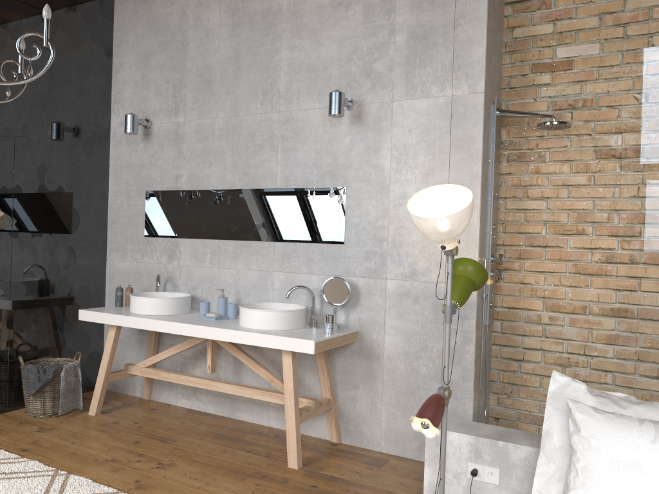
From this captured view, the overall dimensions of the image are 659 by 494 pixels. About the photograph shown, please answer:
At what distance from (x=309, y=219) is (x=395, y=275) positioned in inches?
28.8

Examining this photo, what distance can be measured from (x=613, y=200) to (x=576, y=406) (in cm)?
91

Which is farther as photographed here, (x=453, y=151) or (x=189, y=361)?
(x=189, y=361)

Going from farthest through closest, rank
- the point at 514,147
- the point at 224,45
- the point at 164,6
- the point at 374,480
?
the point at 164,6
the point at 224,45
the point at 374,480
the point at 514,147

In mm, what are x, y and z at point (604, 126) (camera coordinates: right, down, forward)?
(1184, -519, 2456)

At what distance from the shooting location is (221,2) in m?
4.30

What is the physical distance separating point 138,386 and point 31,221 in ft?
5.08

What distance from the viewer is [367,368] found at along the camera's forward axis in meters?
3.68

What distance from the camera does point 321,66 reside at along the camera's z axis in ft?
12.7

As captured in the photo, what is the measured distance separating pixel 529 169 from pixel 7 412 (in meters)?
3.94

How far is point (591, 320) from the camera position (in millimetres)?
2476

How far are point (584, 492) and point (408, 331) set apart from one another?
5.60 ft

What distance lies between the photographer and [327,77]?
3850 millimetres

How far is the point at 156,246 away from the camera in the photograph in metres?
4.60

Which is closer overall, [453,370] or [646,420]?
[646,420]

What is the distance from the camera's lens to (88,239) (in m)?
4.72

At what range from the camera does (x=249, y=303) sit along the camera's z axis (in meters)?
3.86

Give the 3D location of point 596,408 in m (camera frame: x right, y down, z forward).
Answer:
(0.98, 0.59, 2.08)

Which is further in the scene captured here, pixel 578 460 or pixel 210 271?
pixel 210 271

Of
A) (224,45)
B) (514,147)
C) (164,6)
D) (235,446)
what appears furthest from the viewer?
(164,6)

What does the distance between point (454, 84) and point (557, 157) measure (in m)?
0.61

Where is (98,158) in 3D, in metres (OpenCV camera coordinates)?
(-1.93, -0.74, 4.78)

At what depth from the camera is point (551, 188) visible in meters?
2.56
